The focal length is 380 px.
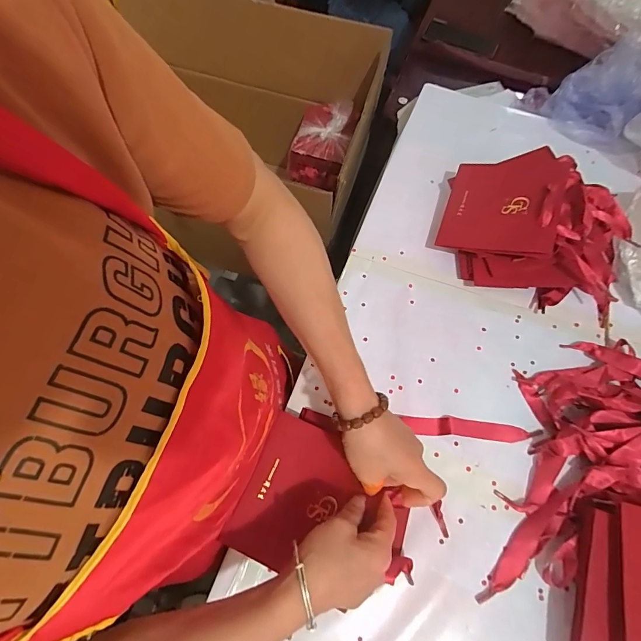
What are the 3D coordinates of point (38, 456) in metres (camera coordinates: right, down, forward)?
(-0.108, 0.052, 0.146)

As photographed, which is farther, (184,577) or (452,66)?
(452,66)

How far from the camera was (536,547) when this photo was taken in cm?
40.5

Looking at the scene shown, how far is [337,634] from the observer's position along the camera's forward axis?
14.97 inches

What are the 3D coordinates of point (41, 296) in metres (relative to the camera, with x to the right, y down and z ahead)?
(-0.103, -0.009, 0.141)

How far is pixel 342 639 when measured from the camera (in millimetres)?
379

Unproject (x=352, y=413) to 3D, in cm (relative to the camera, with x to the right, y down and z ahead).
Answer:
(2.6, 7.7, 31.8)

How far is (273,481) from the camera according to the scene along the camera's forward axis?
400mm

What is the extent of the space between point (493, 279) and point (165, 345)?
0.444 m

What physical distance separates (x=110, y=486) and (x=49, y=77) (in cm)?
16.6

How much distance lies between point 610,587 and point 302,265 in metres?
0.422

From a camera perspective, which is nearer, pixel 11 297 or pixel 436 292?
pixel 11 297

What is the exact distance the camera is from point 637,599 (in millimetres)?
354

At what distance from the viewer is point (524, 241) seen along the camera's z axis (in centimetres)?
46.7

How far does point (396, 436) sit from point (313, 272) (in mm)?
156

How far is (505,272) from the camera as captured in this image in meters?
0.495

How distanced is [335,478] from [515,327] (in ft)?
1.019

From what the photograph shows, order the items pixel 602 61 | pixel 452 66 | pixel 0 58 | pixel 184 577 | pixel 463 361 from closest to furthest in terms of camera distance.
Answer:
pixel 0 58, pixel 184 577, pixel 463 361, pixel 602 61, pixel 452 66

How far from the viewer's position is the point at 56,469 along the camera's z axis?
0.494 ft

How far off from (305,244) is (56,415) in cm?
21.2

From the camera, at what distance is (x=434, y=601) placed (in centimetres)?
39.0

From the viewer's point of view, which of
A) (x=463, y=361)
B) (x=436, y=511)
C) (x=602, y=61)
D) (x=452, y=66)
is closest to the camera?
(x=436, y=511)

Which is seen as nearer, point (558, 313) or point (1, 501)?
point (1, 501)
